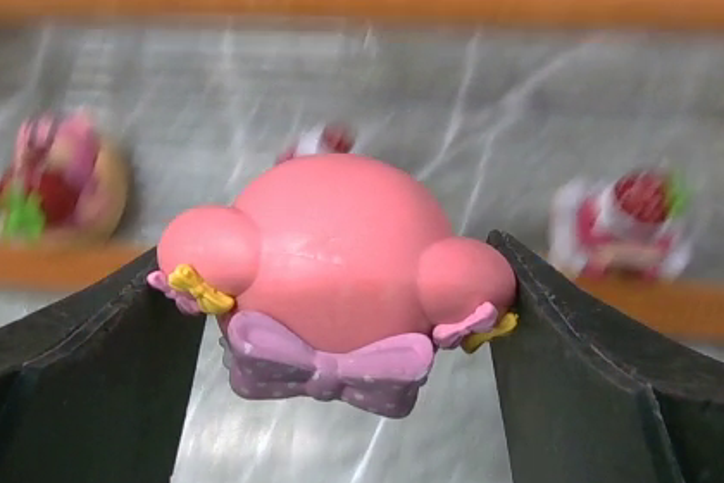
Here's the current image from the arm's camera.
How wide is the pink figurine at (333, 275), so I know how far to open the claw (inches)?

1.6 inches

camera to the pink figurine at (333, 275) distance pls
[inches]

3.8 inches

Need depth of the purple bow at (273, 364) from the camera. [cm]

9.6 centimeters

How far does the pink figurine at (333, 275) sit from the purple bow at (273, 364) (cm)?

1.5 centimeters

